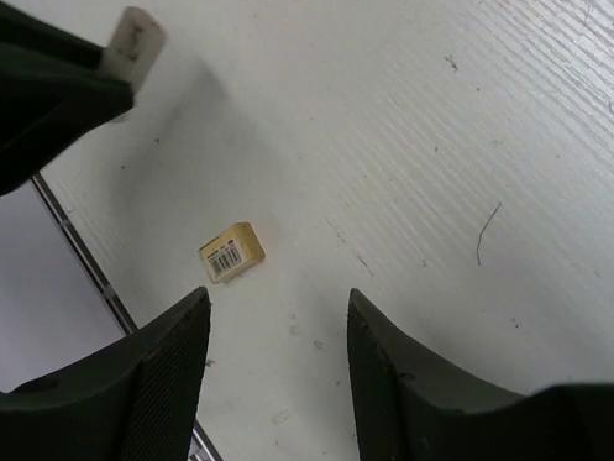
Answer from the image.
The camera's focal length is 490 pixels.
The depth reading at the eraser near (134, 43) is 22 cm.
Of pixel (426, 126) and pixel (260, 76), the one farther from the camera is pixel (260, 76).
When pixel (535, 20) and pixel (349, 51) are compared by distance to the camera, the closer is pixel (535, 20).
